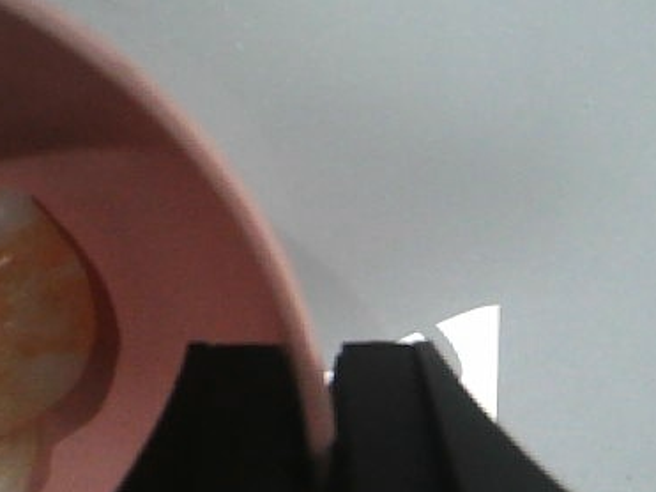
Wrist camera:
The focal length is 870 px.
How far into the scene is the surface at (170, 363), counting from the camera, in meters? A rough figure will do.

Somewhere near 0.16 m.

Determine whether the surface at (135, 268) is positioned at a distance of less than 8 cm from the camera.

No

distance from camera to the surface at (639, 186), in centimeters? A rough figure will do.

The depth is 17 cm.

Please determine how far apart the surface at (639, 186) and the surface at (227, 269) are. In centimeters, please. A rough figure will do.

approx 8 cm

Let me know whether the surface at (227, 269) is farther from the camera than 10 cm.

Yes

